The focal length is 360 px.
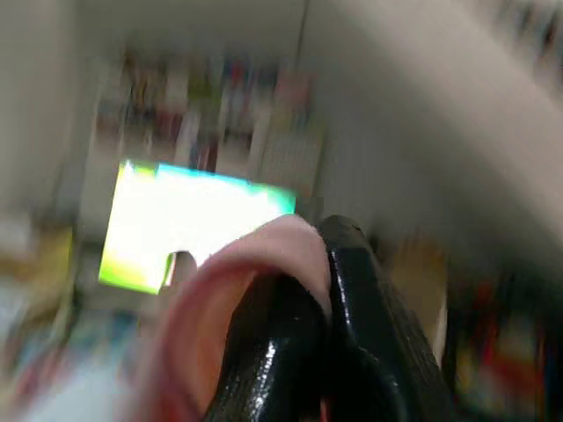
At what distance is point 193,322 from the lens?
69 millimetres

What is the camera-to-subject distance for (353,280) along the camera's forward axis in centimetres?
6.2

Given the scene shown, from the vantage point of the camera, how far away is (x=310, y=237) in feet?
0.233

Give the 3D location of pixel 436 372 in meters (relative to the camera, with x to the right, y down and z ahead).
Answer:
(0.026, 0.028, 0.061)

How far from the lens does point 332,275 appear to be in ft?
0.209

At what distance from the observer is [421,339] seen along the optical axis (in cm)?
6.1

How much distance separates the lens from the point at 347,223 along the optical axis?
8.3 centimetres

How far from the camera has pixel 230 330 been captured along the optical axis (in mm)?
60

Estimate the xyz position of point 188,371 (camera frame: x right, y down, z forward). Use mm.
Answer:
(-18, 31, 68)

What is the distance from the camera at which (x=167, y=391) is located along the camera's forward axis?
0.069m

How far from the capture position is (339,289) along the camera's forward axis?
0.061m
